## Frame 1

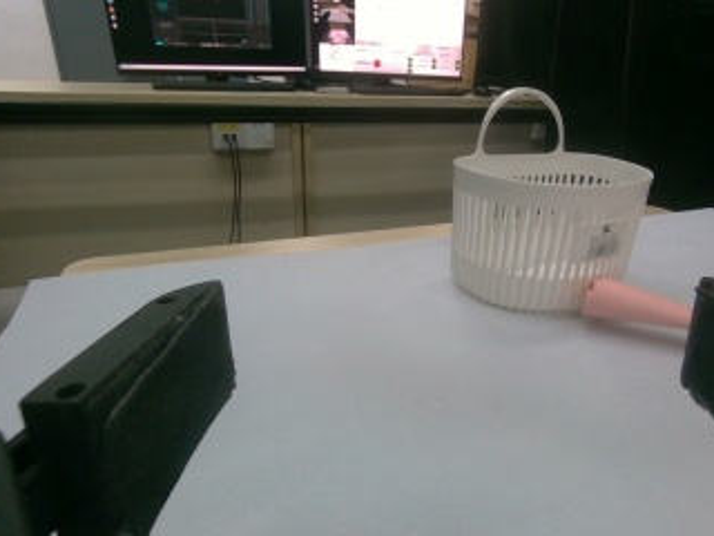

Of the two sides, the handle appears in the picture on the right.
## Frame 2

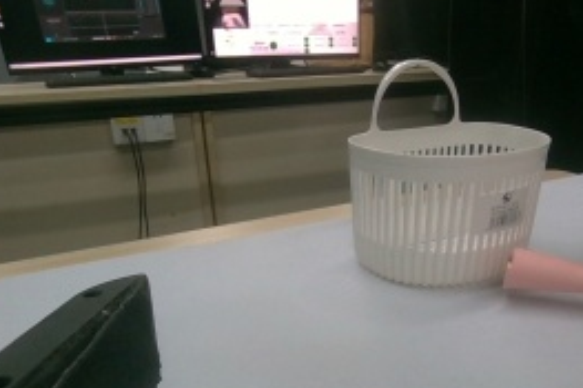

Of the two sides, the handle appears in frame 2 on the right.
